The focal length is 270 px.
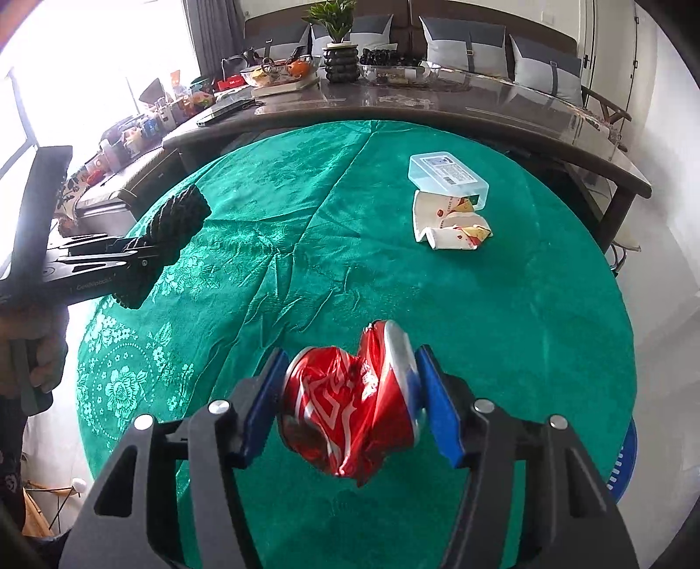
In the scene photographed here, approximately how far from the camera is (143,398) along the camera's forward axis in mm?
168

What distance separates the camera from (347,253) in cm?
24.5

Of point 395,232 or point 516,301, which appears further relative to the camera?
point 395,232

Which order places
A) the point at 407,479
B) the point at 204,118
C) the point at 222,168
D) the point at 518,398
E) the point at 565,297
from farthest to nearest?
1. the point at 204,118
2. the point at 222,168
3. the point at 565,297
4. the point at 518,398
5. the point at 407,479

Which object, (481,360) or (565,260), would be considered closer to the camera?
(481,360)

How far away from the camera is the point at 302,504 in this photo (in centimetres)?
12.5

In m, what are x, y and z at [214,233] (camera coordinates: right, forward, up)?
(-0.158, 0.283, 0.067)

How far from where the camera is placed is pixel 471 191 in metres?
0.247

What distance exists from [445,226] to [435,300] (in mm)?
84

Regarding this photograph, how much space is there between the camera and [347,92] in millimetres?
530

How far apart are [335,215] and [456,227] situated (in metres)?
0.125

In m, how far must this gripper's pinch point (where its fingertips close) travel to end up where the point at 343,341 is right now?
0.063

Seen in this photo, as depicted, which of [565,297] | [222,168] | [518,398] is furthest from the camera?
[222,168]

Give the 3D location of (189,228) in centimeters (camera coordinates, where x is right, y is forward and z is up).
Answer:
(-13.5, 19.5, 5.2)

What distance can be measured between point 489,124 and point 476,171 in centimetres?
18.1

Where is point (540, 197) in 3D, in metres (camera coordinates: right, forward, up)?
(0.264, 0.285, 0.127)

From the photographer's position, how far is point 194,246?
27.5cm

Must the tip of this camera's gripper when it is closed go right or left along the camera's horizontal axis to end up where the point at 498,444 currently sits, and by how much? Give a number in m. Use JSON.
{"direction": "right", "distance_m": 0.039}

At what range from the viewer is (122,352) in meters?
0.197

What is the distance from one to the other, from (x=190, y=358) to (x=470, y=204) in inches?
11.74

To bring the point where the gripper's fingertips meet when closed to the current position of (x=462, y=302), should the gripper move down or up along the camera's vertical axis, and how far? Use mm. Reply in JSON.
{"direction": "up", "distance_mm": 27}

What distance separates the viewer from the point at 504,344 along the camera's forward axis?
17.8 centimetres

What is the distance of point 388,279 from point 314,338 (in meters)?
0.079

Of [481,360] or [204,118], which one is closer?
[481,360]

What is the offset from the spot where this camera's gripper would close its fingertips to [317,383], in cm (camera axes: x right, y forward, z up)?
(-1.4, -2.7, -0.1)

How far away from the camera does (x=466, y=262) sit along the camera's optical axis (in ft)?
0.748

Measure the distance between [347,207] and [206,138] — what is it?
52.1 centimetres
